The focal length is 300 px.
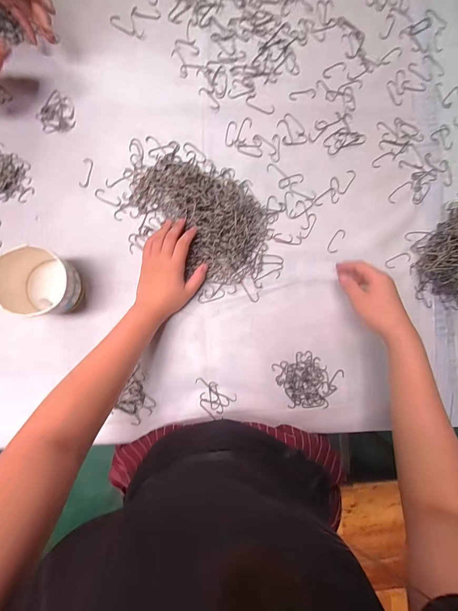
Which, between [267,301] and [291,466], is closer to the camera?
[291,466]

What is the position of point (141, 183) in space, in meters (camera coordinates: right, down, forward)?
(-0.134, -0.188, 0.466)

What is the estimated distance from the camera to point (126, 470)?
1.379 feet

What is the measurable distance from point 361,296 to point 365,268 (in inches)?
1.75

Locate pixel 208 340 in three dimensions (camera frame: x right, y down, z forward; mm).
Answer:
(-31, 52, 458)

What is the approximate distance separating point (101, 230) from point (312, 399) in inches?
16.18

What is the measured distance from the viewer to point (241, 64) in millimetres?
491

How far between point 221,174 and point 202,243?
0.381ft

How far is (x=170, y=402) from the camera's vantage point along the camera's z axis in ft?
1.472

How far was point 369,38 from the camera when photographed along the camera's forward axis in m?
0.505

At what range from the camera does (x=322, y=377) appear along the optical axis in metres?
0.464

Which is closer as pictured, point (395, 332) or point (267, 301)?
point (395, 332)

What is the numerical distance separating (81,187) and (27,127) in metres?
0.127

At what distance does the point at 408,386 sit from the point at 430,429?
4.6 centimetres

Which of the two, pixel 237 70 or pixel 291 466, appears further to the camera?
pixel 237 70

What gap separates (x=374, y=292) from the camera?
1.241 ft

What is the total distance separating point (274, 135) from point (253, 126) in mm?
36

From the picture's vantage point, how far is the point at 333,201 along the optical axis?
48.2cm

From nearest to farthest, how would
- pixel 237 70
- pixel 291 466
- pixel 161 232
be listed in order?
pixel 291 466
pixel 161 232
pixel 237 70

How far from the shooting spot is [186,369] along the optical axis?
0.452 meters

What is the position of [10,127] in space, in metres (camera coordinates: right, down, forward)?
(-0.336, -0.275, 0.467)

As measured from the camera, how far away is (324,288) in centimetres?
46.9

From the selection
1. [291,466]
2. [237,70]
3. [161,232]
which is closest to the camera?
[291,466]
